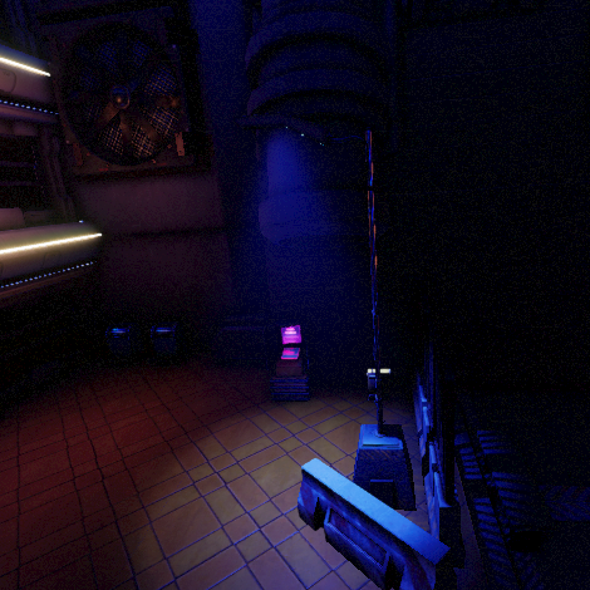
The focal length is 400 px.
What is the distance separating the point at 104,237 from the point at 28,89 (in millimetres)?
4554

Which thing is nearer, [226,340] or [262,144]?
[262,144]

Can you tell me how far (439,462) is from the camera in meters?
5.72

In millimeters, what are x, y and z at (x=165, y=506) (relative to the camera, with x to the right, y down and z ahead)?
(-2226, 3677, 7113)

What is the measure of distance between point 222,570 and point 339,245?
21.1 ft

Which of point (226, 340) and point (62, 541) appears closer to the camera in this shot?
point (62, 541)

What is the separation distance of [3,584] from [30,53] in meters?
13.6

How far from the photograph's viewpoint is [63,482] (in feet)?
26.6

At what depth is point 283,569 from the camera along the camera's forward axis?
560 centimetres

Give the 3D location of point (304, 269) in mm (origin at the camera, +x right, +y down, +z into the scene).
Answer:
(281, -660, 10393)

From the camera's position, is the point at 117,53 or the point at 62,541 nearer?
the point at 62,541

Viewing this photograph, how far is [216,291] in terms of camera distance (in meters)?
13.9

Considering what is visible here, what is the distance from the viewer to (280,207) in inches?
286

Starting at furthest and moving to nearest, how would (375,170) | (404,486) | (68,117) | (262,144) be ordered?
(68,117)
(262,144)
(375,170)
(404,486)

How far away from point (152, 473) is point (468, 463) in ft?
19.8

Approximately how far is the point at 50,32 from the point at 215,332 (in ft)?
31.3

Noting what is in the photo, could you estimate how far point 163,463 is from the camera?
829 centimetres

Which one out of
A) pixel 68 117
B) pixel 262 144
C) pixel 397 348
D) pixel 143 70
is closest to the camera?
pixel 262 144

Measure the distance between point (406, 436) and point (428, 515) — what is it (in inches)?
90.9

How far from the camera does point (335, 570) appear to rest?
5465 millimetres

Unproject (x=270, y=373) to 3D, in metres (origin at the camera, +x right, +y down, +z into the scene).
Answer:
(-0.68, 2.32, 11.88)

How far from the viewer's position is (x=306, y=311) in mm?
10586

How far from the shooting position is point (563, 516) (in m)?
5.87
